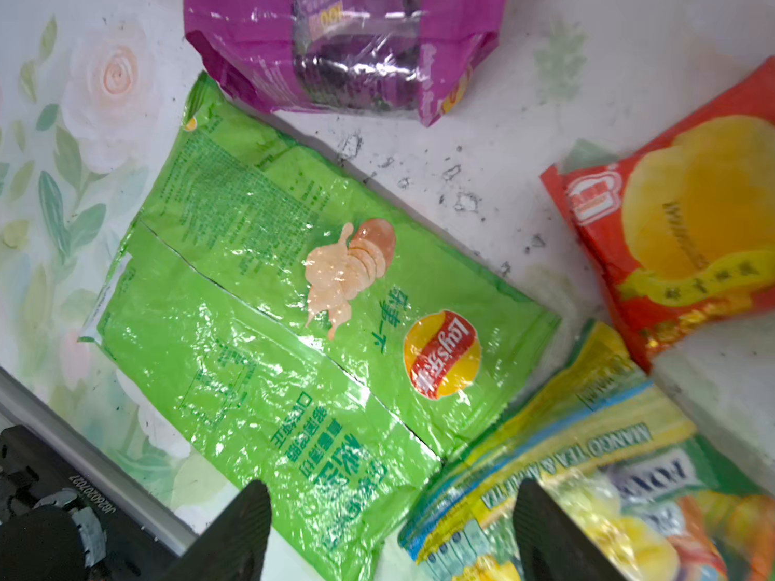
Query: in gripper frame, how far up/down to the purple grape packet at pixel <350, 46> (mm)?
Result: Up by 108 mm.
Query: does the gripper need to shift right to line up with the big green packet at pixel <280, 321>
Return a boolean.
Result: False
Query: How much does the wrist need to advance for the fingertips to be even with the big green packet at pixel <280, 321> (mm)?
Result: 103 mm.
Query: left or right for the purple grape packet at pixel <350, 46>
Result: Left.
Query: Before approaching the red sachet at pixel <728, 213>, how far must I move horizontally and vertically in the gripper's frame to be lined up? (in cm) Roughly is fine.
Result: Right by 12 cm; up by 6 cm.
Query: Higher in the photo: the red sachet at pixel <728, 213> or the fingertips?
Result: The red sachet at pixel <728, 213>.
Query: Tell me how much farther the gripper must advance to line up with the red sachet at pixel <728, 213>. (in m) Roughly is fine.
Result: 0.06 m.
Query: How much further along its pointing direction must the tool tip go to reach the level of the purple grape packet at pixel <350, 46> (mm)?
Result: 97 mm.
